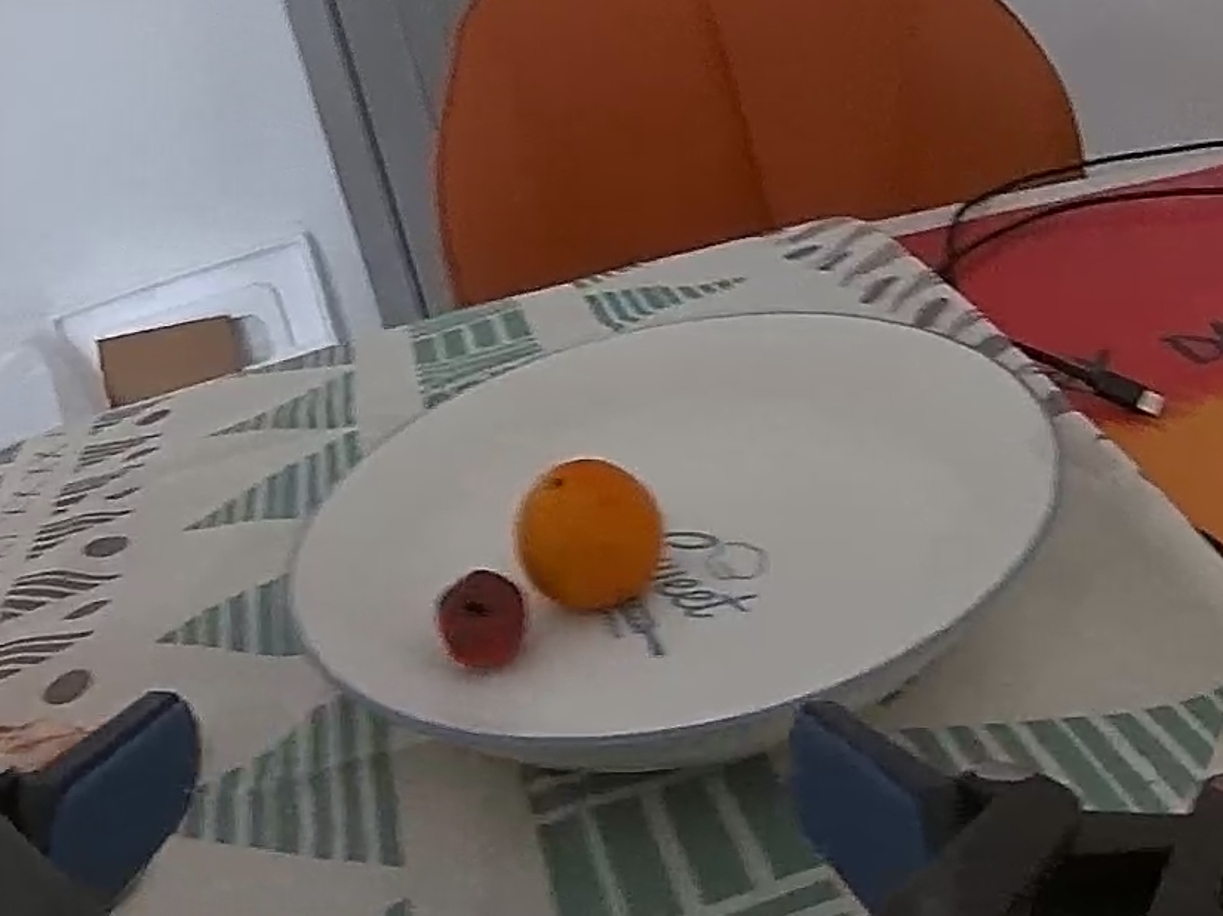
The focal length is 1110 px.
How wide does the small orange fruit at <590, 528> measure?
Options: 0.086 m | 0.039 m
0.039 m
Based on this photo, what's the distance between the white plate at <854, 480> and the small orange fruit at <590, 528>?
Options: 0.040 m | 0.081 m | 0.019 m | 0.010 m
0.081 m
